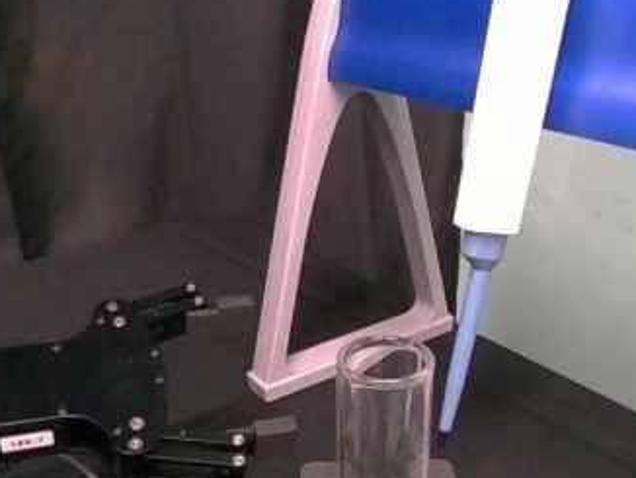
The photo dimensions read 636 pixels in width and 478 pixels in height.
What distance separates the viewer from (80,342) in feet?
1.136

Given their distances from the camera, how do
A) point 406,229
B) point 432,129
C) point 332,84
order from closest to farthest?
point 332,84, point 406,229, point 432,129

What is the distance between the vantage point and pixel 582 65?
31.7 centimetres

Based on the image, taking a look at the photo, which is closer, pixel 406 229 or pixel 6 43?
pixel 406 229

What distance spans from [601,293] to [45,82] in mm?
620

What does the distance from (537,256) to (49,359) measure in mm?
690

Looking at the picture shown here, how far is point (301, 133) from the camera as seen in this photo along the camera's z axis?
47.5 cm

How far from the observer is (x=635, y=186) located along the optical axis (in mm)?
778

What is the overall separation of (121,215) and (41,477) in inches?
15.93

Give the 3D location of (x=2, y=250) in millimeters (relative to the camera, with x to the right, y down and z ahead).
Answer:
(-305, 11, 741)

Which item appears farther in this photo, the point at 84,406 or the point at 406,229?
the point at 406,229

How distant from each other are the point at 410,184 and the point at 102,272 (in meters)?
0.329

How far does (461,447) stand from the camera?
46.2cm

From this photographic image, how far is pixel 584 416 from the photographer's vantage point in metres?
0.485

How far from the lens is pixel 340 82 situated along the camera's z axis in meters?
0.466

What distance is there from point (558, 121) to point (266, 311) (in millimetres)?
248

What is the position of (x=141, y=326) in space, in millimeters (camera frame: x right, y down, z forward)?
(-83, 41, 361)

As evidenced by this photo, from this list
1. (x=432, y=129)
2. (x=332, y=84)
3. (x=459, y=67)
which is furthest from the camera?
(x=432, y=129)

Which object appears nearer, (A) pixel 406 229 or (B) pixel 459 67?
(B) pixel 459 67

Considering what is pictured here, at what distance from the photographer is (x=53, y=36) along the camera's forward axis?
2.319 ft

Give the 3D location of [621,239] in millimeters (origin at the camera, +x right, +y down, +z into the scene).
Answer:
(320, 0, 809)

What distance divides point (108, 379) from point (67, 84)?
1.548 ft

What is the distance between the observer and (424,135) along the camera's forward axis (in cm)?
87.4
